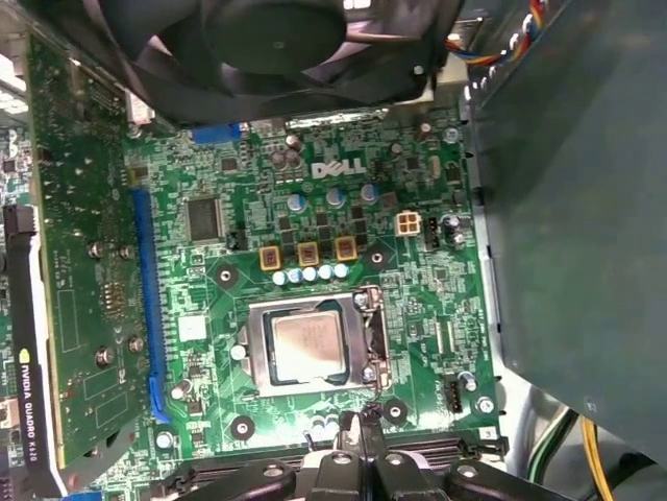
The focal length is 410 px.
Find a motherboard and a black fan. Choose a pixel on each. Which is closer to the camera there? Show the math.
Motherboard: pixel (290, 261), depth ≈ 20.3 cm
Black fan: pixel (339, 67), depth ≈ 14.5 cm
Compare the depths: 14.5 < 20.3
Closer to the camera: black fan
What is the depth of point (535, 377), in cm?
17.5
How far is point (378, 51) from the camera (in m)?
0.136
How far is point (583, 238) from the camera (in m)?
0.128
